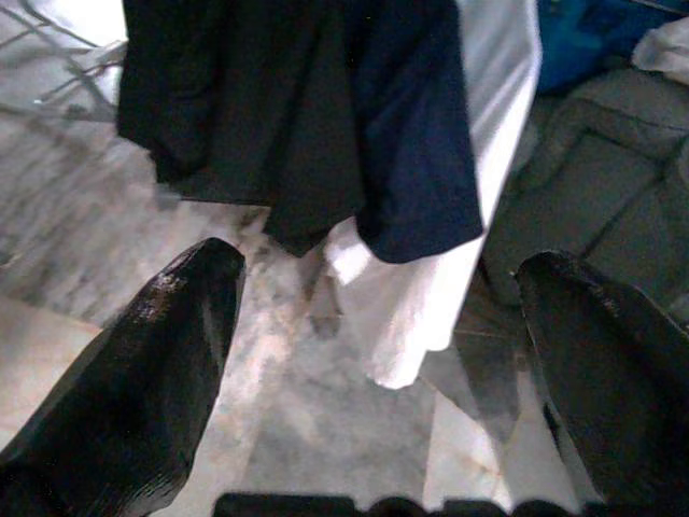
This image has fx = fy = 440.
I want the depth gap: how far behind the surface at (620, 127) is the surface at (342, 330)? 24.5 centimeters
